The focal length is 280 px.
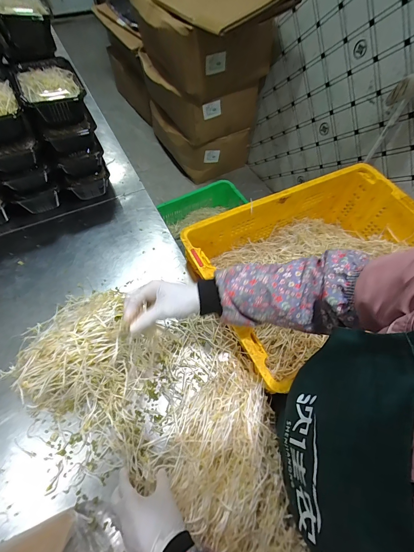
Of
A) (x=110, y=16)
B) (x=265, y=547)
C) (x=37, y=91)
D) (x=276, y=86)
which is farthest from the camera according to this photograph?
(x=110, y=16)

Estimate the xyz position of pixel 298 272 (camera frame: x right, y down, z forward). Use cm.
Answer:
(13.8, -0.5, 41.7)

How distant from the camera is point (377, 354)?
26.1 centimetres

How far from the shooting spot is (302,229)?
0.836 meters

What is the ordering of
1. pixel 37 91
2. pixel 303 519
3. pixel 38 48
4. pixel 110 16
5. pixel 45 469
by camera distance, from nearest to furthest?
pixel 303 519
pixel 45 469
pixel 37 91
pixel 38 48
pixel 110 16

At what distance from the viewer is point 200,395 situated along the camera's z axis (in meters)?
0.500

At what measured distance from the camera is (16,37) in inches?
23.20

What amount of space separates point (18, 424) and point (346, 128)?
62.20 inches

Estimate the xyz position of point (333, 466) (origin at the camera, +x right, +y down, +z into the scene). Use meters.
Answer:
(0.119, 0.180, 0.260)

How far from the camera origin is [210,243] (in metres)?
0.704

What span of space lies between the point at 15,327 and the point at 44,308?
63 mm

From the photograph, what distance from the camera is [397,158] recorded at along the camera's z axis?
114.9cm

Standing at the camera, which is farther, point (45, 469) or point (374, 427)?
point (45, 469)

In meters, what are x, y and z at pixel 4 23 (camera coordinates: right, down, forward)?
(-0.417, -0.520, 0.566)

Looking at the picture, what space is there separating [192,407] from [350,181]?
0.738 meters

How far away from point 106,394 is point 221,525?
274mm

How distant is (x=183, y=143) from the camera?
1665 millimetres

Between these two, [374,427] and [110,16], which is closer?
[374,427]

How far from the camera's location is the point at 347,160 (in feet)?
4.434

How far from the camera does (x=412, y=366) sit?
0.746 feet

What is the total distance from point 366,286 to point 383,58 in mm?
1269

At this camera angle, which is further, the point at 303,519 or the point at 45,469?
the point at 45,469

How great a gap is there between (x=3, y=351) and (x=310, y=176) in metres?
1.613
